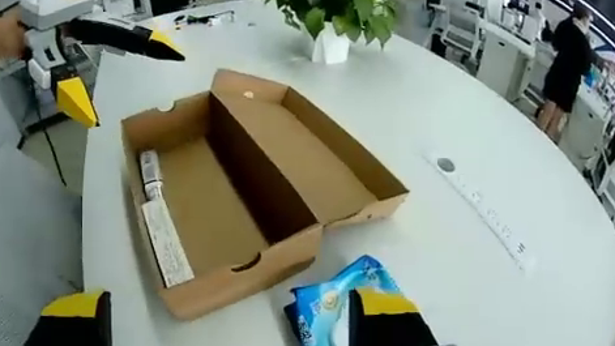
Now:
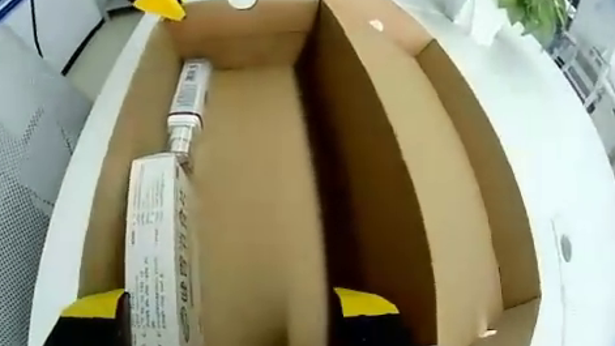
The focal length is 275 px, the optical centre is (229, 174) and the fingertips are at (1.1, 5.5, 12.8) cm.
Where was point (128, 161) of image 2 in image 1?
[138, 208]
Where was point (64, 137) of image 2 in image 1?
[69, 222]
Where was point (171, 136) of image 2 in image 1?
[150, 195]
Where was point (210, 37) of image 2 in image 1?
[154, 133]
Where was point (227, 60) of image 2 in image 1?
[165, 146]
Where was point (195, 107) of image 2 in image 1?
[156, 177]
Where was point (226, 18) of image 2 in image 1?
[160, 120]
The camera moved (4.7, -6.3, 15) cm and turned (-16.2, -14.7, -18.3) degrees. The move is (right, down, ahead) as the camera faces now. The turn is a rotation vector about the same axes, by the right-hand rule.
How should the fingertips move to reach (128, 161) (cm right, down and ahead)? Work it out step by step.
Match in image 1: (138, 208)
Lens distortion: small
Corrected for the turn = (138, 208) rotated by (16.2, 14.7, 18.3) degrees = (217, 112)
Parallax in x = 217 − 128 = 89 px
Pixels from centre = 217 − 229 = -12 px
Depth = (focal length × move right − pixels from centre × move ahead) ÷ parallax = (275 × 4.7 − (-12) × 15) ÷ 89 = (1292.5 − (-180)) ÷ 89 = 1472.5 ÷ 89 = 16.5 cm
Right of the camera ≈ -6.3 cm
Down from the camera ≈ -0.8 cm
Offset = (right, down, depth) − fingertips = (-6.3, -0.8, 16.5) − (1.1, 5.5, 12.8) = (-7.4, -6.3, 3.7) cm
Between the fingers? no
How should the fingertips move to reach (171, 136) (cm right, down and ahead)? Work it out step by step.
Match in image 1: (150, 195)
Lens distortion: small
Corrected for the turn = (150, 195) rotated by (16.2, 14.7, 18.3) degrees = (231, 103)
Parallax in x = 231 − 171 = 60 px
Pixels from centre = 231 − 229 = 2 px
Depth = (focal length × move right − pixels from centre × move ahead) ÷ parallax = (275 × 4.7 − 2 × 15) ÷ 60 = (1292.5 − 30) ÷ 60 = 1262.5 ÷ 60 = 21.0 cm
Right of the camera = (x − centre x) × depth ÷ focal length = (171 − 229) × 21.0 ÷ 275 = -4.4 cm
Down from the camera = (y − centre y) × depth ÷ focal length = (136 − 174) × 21.0 ÷ 275 = -2.9 cm
Offset = (right, down, depth) − fingertips = (-4.4, -2.9, 21.0) − (1.1, 5.5, 12.8) = (-5.5, -8.4, 8.2) cm
Between the fingers? no
